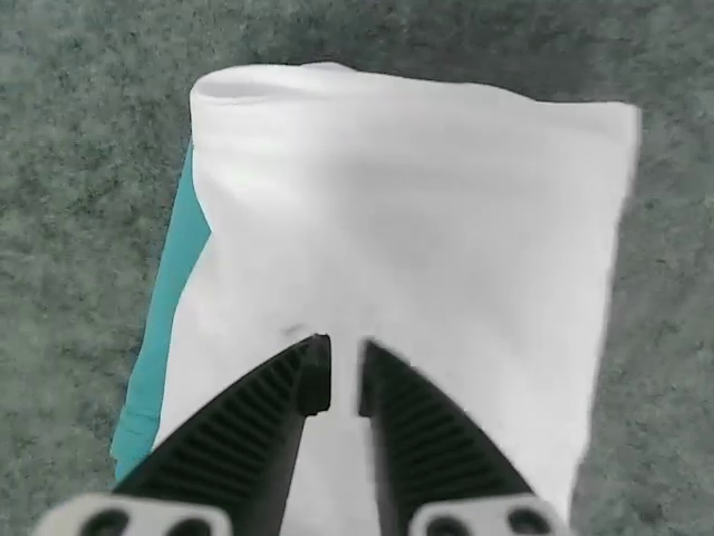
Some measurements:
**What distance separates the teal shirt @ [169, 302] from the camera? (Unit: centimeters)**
~18.8 cm.

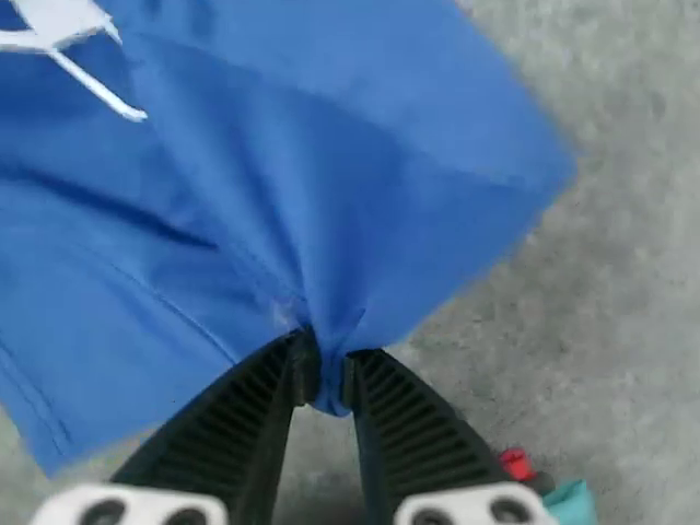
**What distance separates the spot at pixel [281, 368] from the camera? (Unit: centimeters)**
~11.6 cm.

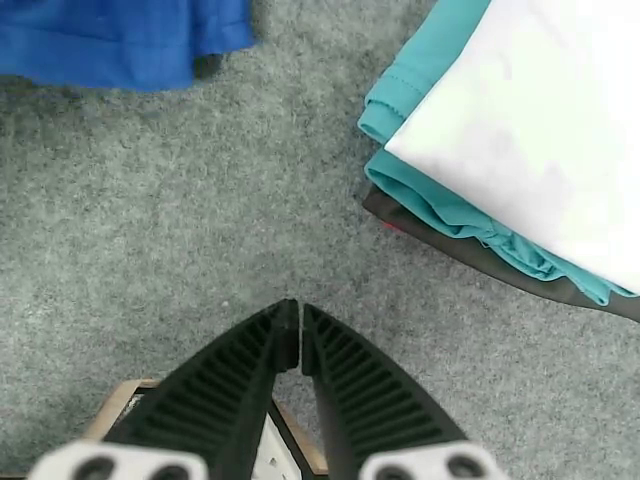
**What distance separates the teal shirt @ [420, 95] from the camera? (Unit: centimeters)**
~18.2 cm.

